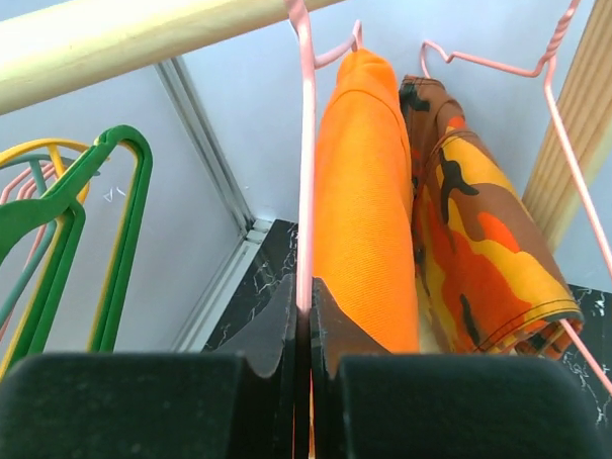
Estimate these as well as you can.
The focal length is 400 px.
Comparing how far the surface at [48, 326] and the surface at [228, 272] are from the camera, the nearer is the surface at [48, 326].
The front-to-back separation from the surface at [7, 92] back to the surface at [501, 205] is 17 centimetres.
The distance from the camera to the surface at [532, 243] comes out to 30 centimetres.
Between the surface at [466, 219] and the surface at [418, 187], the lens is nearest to the surface at [466, 219].
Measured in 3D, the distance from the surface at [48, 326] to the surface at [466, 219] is 32 centimetres.
